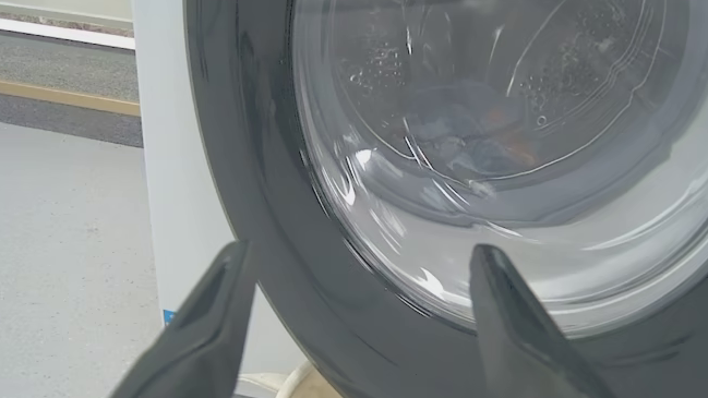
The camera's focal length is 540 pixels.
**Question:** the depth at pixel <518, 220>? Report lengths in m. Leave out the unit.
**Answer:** 0.508

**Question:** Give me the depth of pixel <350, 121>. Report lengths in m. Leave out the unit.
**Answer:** 0.477

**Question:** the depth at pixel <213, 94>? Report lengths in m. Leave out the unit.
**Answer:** 0.440

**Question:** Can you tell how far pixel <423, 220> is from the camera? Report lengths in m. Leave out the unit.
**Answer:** 0.510

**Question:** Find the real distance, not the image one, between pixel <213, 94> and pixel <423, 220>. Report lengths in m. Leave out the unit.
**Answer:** 0.220

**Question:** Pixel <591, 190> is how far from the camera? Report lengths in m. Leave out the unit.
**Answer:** 0.479

